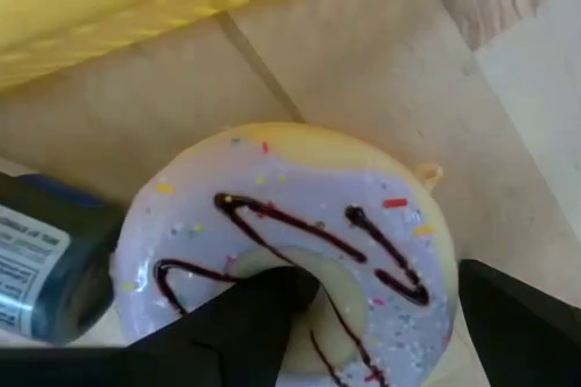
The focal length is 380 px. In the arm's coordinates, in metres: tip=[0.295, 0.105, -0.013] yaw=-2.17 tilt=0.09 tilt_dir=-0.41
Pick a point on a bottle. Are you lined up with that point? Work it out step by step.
Bottle: pixel (24, 272)
Going straight down, the gripper lands at: (378, 272)
Error right in the picture ≈ -0.072 m
Error up in the picture ≈ 0.016 m
Picture right, in the arm's axes = (cos(yaw), sin(yaw)) = (cos(-2.17), sin(-2.17)) = (-0.564, -0.826)
Picture up, in the arm's axes = (-sin(yaw), cos(yaw)) = (0.826, -0.564)
Move = error right × picture right + error up × picture up = -0.072 × (-0.564, -0.826) + 0.016 × (0.826, -0.564) = (0.054, 0.050) m
Target = tip + move = (0.295, 0.105) + (0.054, 0.050) = (0.349, 0.155) m
Distance to move = √(0.054² + 0.050²) = 0.074 m
Lined up (within 0.02 m)? 0.074 ≥ 0.02, so no
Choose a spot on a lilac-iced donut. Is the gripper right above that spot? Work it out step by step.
Lilac-iced donut: pixel (290, 260)
Going straight down, the gripper lands at: (378, 272)
Error right in the picture ≈ -0.022 m
Error up in the picture ≈ 0.014 m
Picture right, in the arm's axes = (cos(yaw), sin(yaw)) = (cos(-2.17), sin(-2.17)) = (-0.564, -0.826)
Picture up, in the arm's axes = (-sin(yaw), cos(yaw)) = (0.826, -0.564)
Move = error right × picture right + error up × picture up = -0.022 × (-0.564, -0.826) + 0.014 × (0.826, -0.564) = (0.024, 0.010) m
Target = tip + move = (0.295, 0.105) + (0.024, 0.010) = (0.319, 0.115) m
Distance to move = √(0.024² + 0.010²) = 0.026 m
Lined up (within 0.02 m)? 0.026 ≥ 0.02, so no
